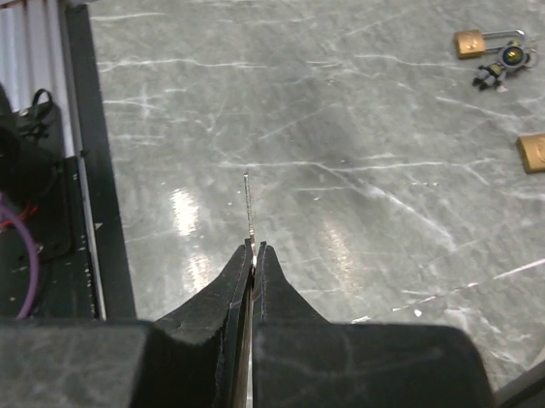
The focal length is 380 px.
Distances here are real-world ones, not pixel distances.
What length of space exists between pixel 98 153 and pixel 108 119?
43 millimetres

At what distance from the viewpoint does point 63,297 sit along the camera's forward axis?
38.0 centimetres

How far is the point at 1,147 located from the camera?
33.2 cm

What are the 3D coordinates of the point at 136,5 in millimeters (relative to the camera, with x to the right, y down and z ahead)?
(-185, -270, 513)

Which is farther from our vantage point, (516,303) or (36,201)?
(36,201)

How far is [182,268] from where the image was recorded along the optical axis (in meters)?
0.380

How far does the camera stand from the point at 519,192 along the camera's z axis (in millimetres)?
367

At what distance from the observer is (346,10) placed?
1.531 feet

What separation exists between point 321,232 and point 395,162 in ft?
0.347

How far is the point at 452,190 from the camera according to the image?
37.5cm

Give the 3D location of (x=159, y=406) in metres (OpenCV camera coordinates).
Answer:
(-0.011, 0.020, 0.037)

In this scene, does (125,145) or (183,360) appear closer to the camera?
(183,360)

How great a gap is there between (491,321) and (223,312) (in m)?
0.330

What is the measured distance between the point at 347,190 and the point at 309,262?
0.083 metres

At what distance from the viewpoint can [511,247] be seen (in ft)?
1.149

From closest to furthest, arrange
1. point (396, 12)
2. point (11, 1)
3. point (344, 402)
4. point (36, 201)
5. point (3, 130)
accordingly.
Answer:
point (344, 402), point (3, 130), point (36, 201), point (396, 12), point (11, 1)

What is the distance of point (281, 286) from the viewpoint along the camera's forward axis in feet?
0.326

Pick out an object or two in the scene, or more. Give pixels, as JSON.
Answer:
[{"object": "thin silver key", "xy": [248, 205]}]
